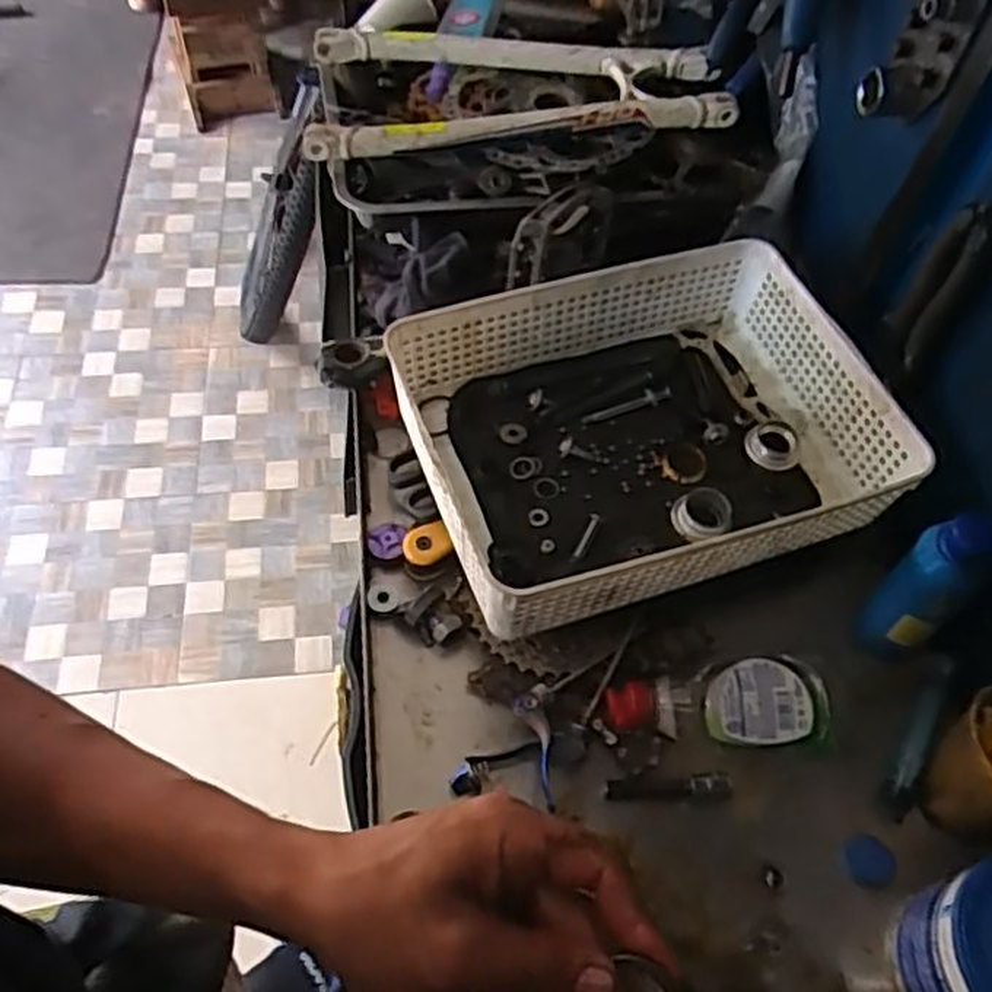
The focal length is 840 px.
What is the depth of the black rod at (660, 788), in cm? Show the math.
Edge pixels: (605, 786), (731, 786)
Physical size ≈ 8.5 cm
Size in the image = 731 - 605 = 126 px
Distance from the camera = focal length · physical size / size in the image = 840 · 8.5 / 126 = 56.7 cm
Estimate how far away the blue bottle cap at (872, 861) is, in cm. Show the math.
Edge pixels: (842, 862), (896, 862)
Physical size ≈ 3.5 cm
Size in the image = 896 - 842 = 54 px
Distance from the camera = focal length · physical size / size in the image = 840 · 3.5 / 54 = 54.4 cm
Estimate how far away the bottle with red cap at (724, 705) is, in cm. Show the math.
Edge pixels: (603, 702), (829, 702)
Physical size ≈ 15.5 cm
Size in the image = 829 - 603 = 226 px
Distance from the camera = focal length · physical size / size in the image = 840 · 15.5 / 226 = 57.6 cm
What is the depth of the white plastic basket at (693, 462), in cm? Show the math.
Edge pixels: (434, 504), (870, 365)
Physical size ≈ 34.2 cm
Size in the image = √((870 - 434)² + (504 - 365)²) = 458 px
Distance from the camera = focal length · physical size / size in the image = 840 · 34.2 / 458 = 62.7 cm
